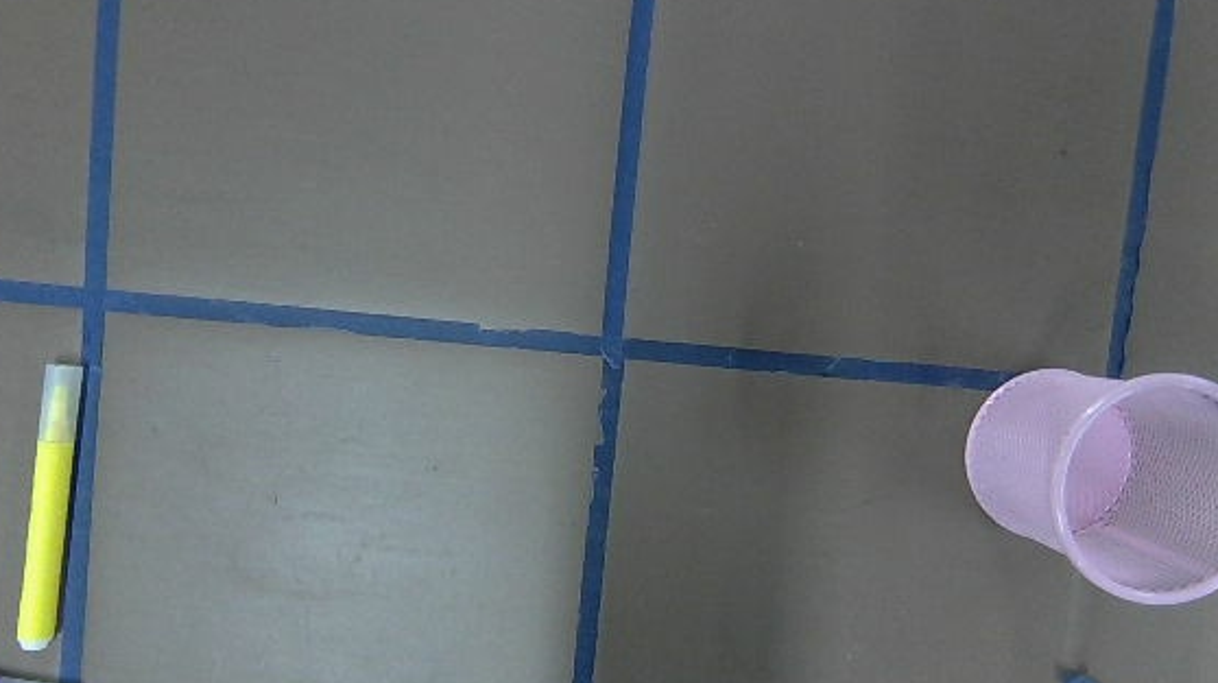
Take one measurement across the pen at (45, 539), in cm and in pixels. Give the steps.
Actual span ≈ 13.2 cm
Endpoints: (34, 650), (64, 365)
Span in pixels = √((64 - 34)² + (650 - 365)²) = 287 px
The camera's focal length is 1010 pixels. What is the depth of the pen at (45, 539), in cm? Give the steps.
Distance from the camera = focal length · actual span / span in pixels = 1010 · 13.2 / 287 = 46.5 cm
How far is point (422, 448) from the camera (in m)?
0.475
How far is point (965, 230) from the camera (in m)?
0.477
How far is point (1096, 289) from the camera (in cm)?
48.2
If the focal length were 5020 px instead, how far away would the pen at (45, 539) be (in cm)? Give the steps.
Distance from the camera = focal length · actual span / span in pixels = 5020 · 13.2 / 287 = 230.9 cm
